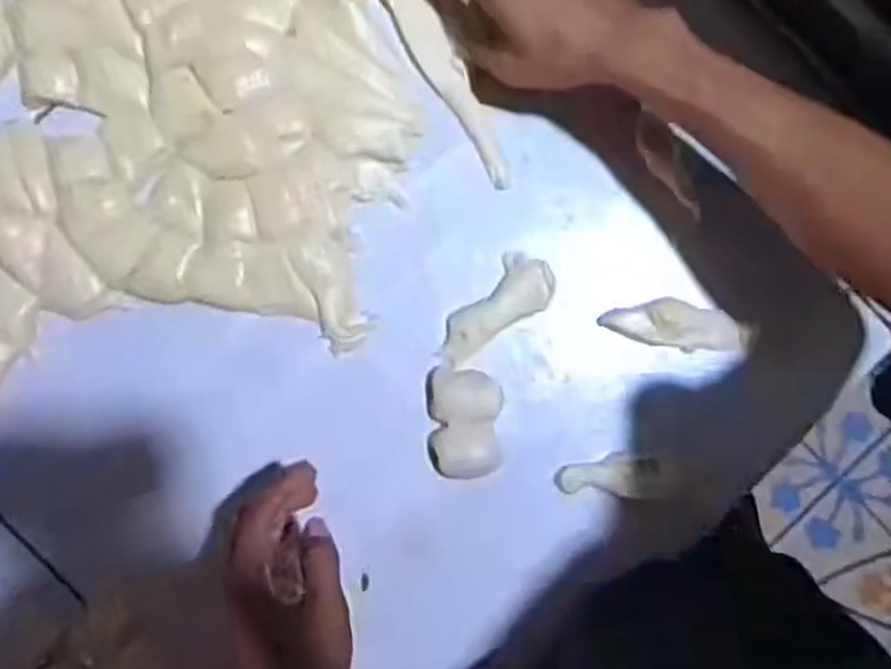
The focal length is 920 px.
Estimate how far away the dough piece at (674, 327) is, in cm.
59.6
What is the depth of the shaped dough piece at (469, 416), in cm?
58.8
